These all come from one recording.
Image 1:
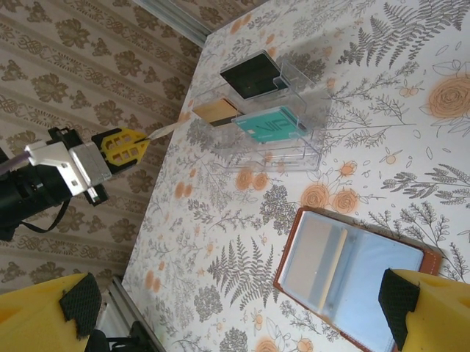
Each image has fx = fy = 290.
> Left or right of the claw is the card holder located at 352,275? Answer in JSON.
{"estimate": "right"}
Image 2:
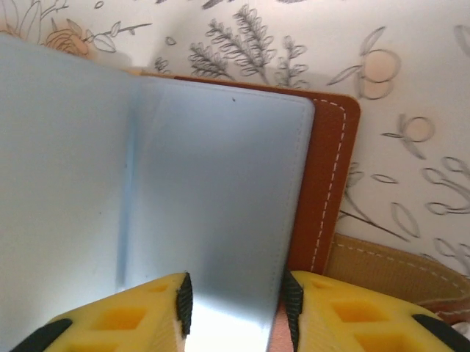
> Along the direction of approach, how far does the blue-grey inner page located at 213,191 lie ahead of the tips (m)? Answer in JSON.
{"estimate_m": 0.016}
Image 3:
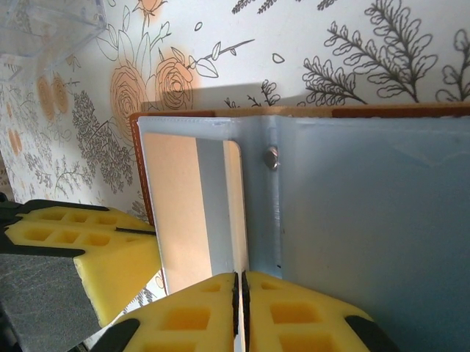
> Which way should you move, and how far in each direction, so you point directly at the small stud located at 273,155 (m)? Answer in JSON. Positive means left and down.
{"left_m": -0.009, "down_m": -0.042}
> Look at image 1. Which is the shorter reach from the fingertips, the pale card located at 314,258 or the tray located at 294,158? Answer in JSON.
{"estimate": "pale card"}
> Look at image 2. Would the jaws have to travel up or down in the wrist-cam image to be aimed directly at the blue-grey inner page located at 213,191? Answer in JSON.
{"estimate": "up"}
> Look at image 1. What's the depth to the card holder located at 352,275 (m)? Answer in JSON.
{"estimate_m": 0.276}
